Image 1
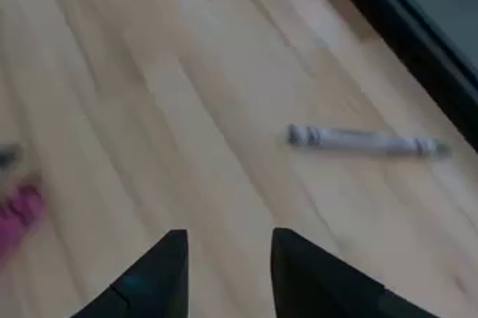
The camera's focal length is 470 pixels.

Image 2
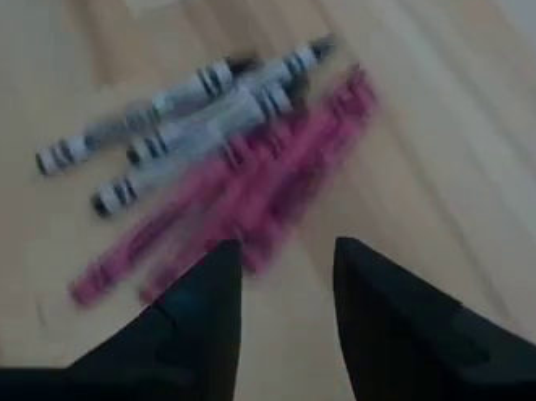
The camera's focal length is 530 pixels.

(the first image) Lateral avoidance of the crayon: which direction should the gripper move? left
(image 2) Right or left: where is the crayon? left
